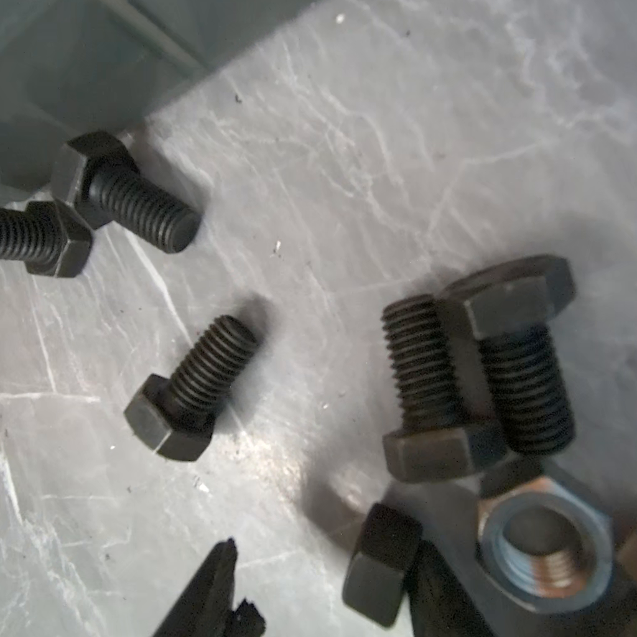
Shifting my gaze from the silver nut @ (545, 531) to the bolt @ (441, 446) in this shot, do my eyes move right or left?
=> left
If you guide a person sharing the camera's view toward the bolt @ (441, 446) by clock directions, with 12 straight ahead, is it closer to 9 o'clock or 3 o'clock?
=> 3 o'clock
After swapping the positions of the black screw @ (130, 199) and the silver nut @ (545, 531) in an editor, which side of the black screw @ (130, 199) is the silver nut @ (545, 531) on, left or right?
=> left
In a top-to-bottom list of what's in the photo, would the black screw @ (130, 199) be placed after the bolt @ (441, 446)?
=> no
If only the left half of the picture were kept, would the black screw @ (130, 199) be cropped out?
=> no
